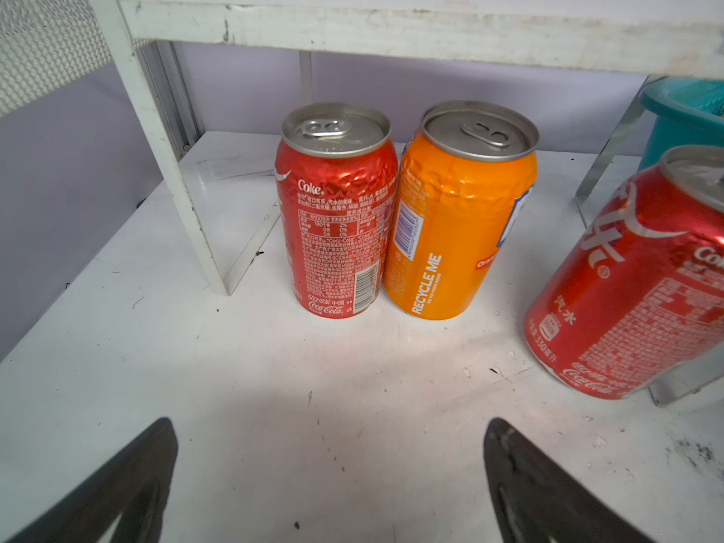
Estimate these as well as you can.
### Out of the surface at (13,232) and the surface at (277,447), which is closer in?
[A] the surface at (13,232) [B] the surface at (277,447)
B

### How far does the camera sit from the surface at (163,229)?
[A] 10.4 in [B] 7.0 in
A

### Hey, which is nearer the camera, the surface at (544,328) or the surface at (671,323)?
[A] the surface at (671,323) [B] the surface at (544,328)
A

### From the surface at (297,152), how far is the surface at (13,232)?
[A] 78.6 in [B] 8.5 in [C] 37.5 in [D] 17.9 in
B

### What's the range from the camera to the surface at (297,152)?
[A] 2.9 in [B] 5.4 in [C] 10.2 in [D] 19.0 in
B

### Estimate depth: the surface at (224,290).
[A] 8.5 in [B] 5.6 in
A

